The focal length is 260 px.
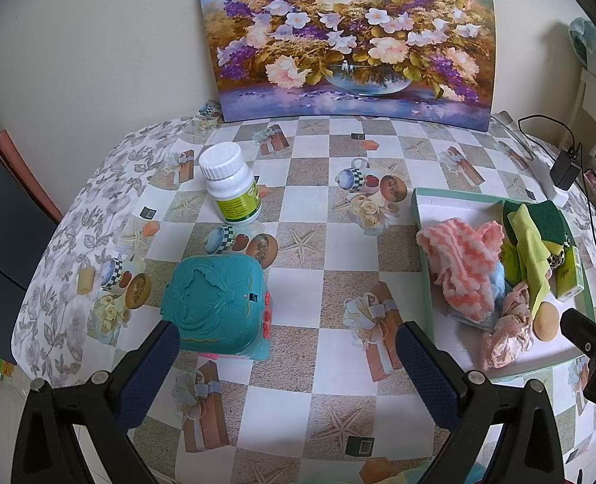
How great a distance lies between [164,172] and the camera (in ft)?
1.34

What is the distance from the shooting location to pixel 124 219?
382mm

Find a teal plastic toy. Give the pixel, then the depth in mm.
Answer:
(216,301), 179 mm

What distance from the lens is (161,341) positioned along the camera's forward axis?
0.09m

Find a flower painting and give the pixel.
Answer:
[350, 39]

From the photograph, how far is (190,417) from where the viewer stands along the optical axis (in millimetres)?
199

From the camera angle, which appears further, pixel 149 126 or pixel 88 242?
pixel 149 126

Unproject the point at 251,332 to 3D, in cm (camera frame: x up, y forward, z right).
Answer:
(-6.4, 17.1, -3.3)

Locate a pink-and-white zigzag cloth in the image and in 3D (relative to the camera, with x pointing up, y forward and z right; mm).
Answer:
(462, 260), at (-17, 216, 165)

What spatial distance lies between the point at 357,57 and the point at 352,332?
0.47m

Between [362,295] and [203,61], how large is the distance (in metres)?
0.60

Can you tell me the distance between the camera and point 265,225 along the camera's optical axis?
1.085 feet

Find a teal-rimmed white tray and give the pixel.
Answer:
(422,214)

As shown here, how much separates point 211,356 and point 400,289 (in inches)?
8.41

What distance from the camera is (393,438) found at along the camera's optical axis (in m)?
0.17

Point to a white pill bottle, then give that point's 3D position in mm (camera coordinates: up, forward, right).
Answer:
[231, 191], at (57, 279, -75)

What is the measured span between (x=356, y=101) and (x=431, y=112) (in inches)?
6.36

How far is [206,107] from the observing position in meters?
0.53

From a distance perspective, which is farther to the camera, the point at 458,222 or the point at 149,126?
the point at 149,126

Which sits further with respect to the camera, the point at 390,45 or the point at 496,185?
the point at 390,45

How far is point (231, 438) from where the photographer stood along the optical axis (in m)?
0.19

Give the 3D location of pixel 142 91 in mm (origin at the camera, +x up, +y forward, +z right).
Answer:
(424, 518, -422)
